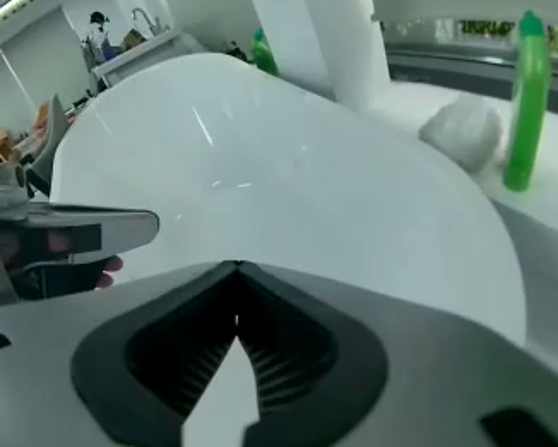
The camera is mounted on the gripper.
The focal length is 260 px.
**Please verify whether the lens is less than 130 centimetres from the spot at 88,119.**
yes

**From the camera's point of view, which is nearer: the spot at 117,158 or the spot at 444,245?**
the spot at 444,245

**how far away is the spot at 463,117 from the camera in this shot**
36.4 centimetres

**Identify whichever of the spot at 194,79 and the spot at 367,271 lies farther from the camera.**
the spot at 194,79

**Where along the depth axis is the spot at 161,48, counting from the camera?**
100.8 centimetres

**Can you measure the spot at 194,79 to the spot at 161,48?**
44.1 centimetres

